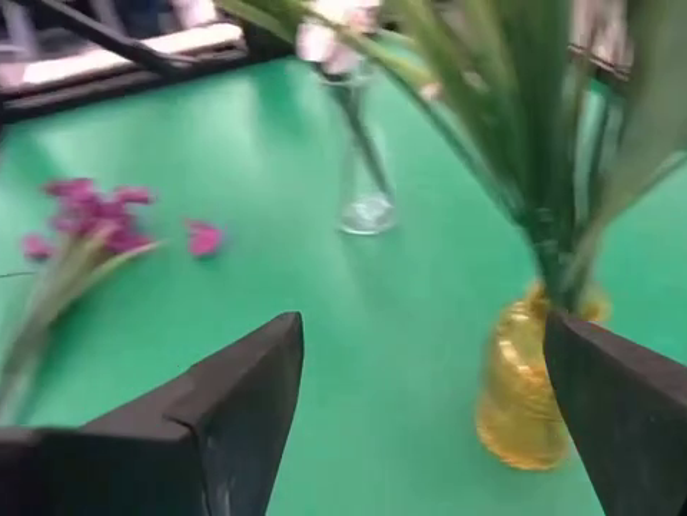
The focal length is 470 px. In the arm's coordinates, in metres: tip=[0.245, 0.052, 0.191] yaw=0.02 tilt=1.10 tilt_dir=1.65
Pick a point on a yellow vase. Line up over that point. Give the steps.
Yellow vase: pixel (537, 387)
Where the gripper would land: below the image
Offset right in the image ≈ 0.049 m
Offset up in the image ≈ 0.044 m
Image right, in the arm's axes = (cos(yaw), sin(yaw)) = (cos(0.02), sin(0.02)) = (1.000, 0.020)
Image up, in the arm's axes = (-sin(yaw), cos(yaw)) = (-0.020, 1.000)
Move = offset right * image right + offset up * image up = 0.049 * (1.000, 0.020) + 0.044 * (-0.020, 1.000) = (0.048, 0.045) m
Goal = tip + move = (0.245, 0.052) + (0.048, 0.045) = (0.293, 0.097) m
Length of the move = sqrt(0.048^2 + 0.045^2) = 0.066 m
Already lined up (within 0.02 m)? 0.066 >= 0.02, so no
